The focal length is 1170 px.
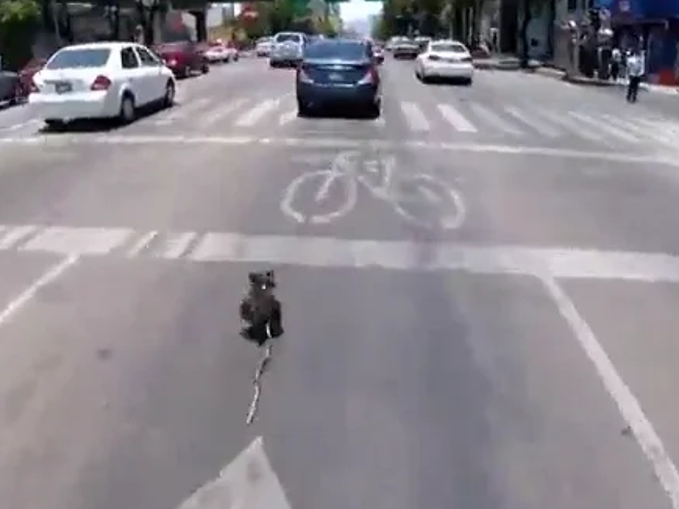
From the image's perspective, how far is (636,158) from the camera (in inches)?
729

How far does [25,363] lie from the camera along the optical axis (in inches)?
294

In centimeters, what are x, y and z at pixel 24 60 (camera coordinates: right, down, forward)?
(-1183, -729, 4354)

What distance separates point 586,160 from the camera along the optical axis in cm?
1804

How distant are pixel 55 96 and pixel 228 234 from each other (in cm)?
1075

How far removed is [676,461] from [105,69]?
17.5m

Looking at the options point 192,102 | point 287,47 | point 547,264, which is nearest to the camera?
point 547,264

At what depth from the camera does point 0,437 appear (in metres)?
6.16

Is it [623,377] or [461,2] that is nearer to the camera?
[623,377]

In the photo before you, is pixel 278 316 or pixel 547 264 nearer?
pixel 278 316

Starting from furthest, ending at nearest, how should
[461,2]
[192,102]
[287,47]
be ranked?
[461,2], [287,47], [192,102]

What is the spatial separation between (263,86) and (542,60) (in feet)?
114

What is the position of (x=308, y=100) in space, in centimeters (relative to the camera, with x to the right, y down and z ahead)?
(-64, -312, 2377)

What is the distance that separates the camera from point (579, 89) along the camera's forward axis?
1591 inches

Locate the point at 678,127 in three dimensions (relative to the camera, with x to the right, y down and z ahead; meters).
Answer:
(7.27, -2.73, 25.55)

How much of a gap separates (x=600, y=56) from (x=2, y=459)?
1837 inches

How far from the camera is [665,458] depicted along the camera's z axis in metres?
5.84

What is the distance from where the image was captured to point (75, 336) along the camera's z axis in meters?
8.06

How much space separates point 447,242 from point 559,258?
1.20m

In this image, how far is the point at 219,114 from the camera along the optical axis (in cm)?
2506

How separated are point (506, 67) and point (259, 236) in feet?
162

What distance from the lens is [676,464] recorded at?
575 cm

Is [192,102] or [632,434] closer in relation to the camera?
[632,434]
